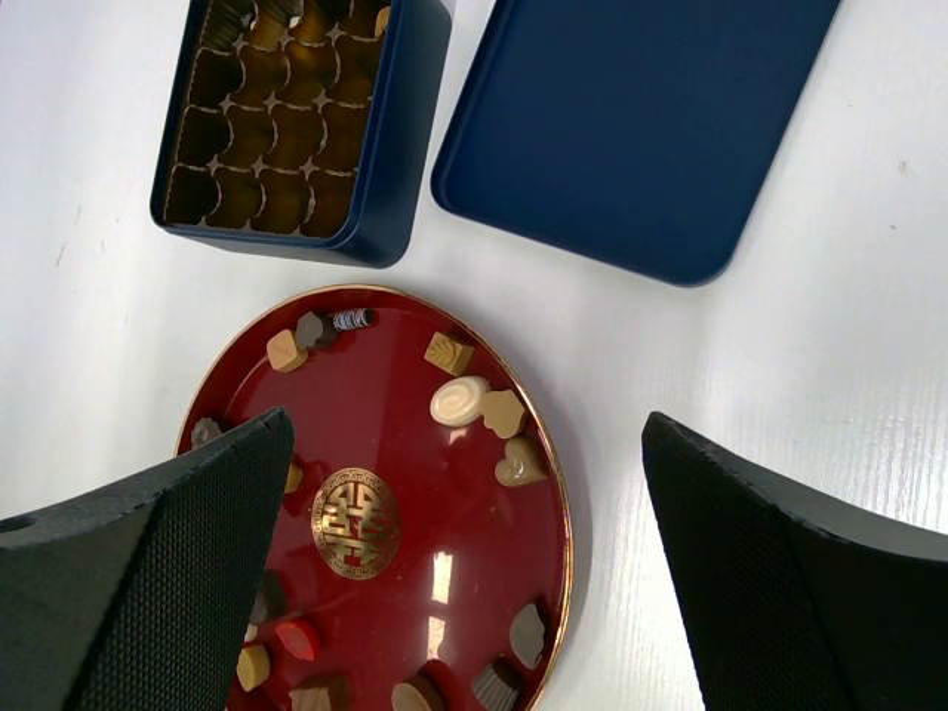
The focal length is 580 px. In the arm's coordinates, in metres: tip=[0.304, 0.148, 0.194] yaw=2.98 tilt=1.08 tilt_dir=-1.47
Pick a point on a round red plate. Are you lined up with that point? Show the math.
Round red plate: at (485, 547)
Going straight down, the gripper lands at: (622, 433)
Gap right in the picture ≈ -0.079 m
Gap up in the picture ≈ -0.064 m
Picture right, in the arm's axes = (cos(yaw), sin(yaw)) = (cos(2.98), sin(2.98)) = (-0.987, 0.161)
Picture up, in the arm's axes = (-sin(yaw), cos(yaw)) = (-0.161, -0.987)
Move = gap right * picture right + gap up * picture up = -0.079 * (-0.987, 0.161) + (-0.064) * (-0.161, -0.987) = (0.088, 0.050) m
Target = tip + move = (0.304, 0.148) + (0.088, 0.050) = (0.392, 0.198) m
Length of the move = sqrt(0.088^2 + 0.050^2) = 0.101 m
Lined up (within 0.02 m)? 0.101 >= 0.02, so no
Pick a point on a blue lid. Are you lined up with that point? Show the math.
Blue lid: at (616, 126)
Going straight down, the gripper lands at: (622, 433)
Gap right in the picture ≈ 0.005 m
Gap up in the picture ≈ 0.171 m
Picture right, in the arm's axes = (cos(yaw), sin(yaw)) = (cos(2.98), sin(2.98)) = (-0.987, 0.161)
Picture up, in the arm's axes = (-sin(yaw), cos(yaw)) = (-0.161, -0.987)
Move = gap right * picture right + gap up * picture up = 0.005 * (-0.987, 0.161) + 0.171 * (-0.161, -0.987) = (-0.032, -0.168) m
Target = tip + move = (0.304, 0.148) + (-0.032, -0.168) = (0.272, -0.020) m
Length of the move = sqrt((-0.032)^2 + (-0.168)^2) = 0.171 m
Lined up (within 0.02 m)? 0.171 >= 0.02, so no
